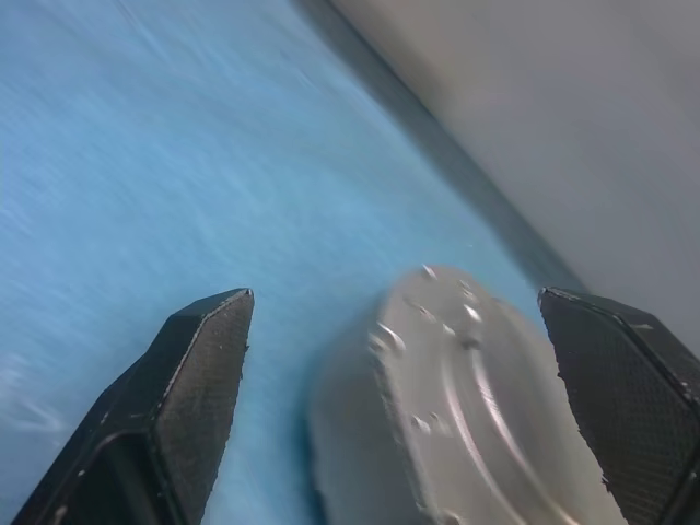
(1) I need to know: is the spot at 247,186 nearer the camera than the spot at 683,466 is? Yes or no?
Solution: no
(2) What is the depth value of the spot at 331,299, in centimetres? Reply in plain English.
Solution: I'd say 18.0 centimeters.
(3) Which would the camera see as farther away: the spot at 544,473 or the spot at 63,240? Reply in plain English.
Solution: The farther one is the spot at 63,240.
